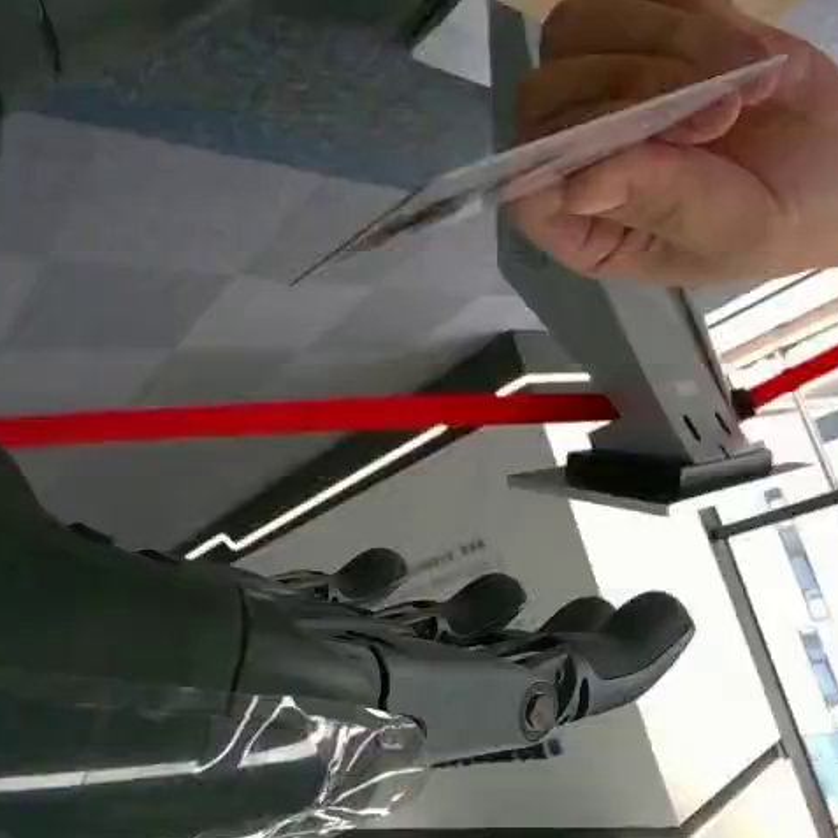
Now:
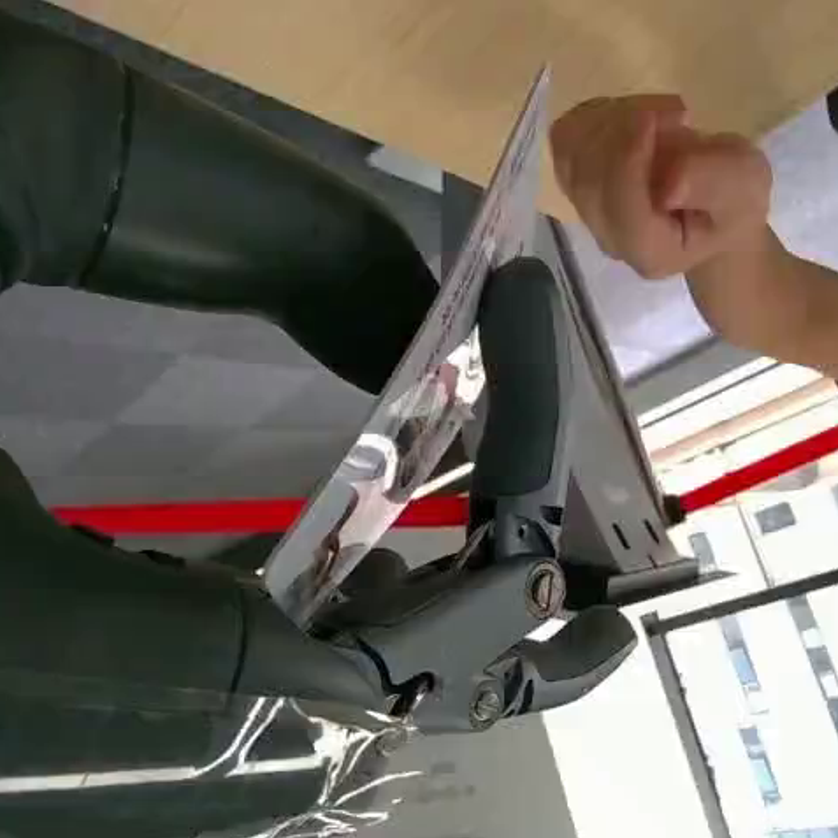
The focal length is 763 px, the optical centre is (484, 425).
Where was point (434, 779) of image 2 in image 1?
hidden
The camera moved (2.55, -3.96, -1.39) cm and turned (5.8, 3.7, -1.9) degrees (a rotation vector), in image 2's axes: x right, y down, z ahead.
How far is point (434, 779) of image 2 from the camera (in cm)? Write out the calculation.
In image 1: hidden, so can't triangulate
Depth by eye: about 339.3 cm
